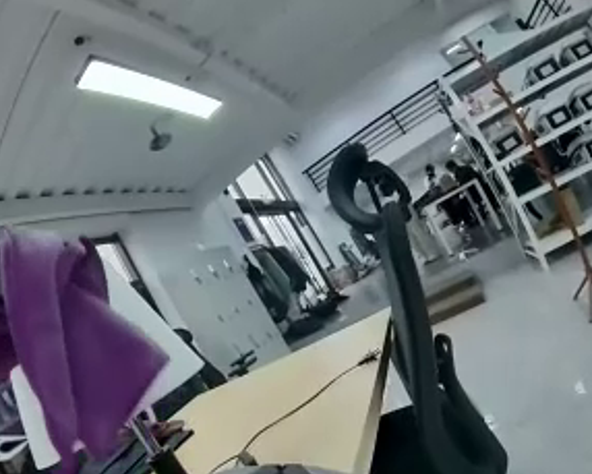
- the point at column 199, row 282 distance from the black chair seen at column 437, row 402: 9.6 ft.
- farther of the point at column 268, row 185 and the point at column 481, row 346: The point at column 268, row 185.
